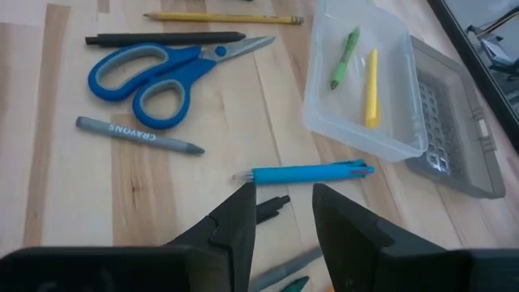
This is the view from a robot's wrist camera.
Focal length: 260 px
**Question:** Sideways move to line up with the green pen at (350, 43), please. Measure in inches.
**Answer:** Right: 4.2 inches

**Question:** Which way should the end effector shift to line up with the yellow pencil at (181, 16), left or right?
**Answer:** Left

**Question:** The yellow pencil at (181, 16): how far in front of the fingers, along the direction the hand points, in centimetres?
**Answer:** Approx. 18.6 centimetres

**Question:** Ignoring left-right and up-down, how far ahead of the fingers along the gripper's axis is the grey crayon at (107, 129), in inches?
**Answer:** Approx. 3.1 inches

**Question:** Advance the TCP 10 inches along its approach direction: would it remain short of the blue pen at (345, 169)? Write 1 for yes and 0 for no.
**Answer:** 0

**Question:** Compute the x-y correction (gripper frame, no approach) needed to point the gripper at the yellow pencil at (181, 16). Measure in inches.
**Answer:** Left: 3.4 inches, then up: 3.4 inches

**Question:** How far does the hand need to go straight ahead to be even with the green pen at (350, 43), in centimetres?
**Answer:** Approx. 27.1 centimetres

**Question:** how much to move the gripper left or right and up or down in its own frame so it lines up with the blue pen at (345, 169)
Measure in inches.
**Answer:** Right: 2.7 inches, then down: 2.0 inches

